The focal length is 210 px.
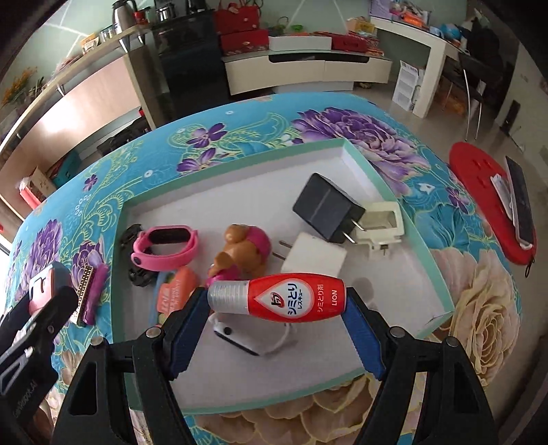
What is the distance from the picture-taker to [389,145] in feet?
0.858

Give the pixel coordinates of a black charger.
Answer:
(325,205)

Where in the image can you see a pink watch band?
(164, 250)

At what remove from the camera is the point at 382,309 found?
0.158 metres

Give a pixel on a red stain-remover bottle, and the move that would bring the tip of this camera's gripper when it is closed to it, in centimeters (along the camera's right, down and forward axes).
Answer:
(298, 297), offset (1.1, -0.6, -3.0)

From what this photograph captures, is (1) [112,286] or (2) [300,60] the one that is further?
(2) [300,60]

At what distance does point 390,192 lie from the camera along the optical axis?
18.6 cm

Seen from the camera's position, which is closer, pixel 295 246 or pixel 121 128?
pixel 295 246

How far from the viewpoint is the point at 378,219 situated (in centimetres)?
17.6

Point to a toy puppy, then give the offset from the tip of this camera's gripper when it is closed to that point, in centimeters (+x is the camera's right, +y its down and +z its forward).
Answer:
(243, 250), offset (-2.4, -2.5, 2.8)

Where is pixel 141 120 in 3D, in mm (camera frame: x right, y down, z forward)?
(-817, -713, 969)

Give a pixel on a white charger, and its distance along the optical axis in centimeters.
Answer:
[315,257], 15.9 centimeters

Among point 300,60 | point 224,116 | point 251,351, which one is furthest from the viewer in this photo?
point 300,60

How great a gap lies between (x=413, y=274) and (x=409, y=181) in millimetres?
128

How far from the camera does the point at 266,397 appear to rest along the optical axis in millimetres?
132

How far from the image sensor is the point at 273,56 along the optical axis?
3.010 feet

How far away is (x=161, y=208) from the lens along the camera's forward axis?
23.3 centimetres

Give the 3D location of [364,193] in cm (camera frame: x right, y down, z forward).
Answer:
(10.5, -4.9, 22.2)

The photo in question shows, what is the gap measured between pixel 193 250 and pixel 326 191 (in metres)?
0.125

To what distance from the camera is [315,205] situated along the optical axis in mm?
173

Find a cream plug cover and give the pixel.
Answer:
(380,219)

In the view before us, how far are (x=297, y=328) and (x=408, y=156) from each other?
280 millimetres
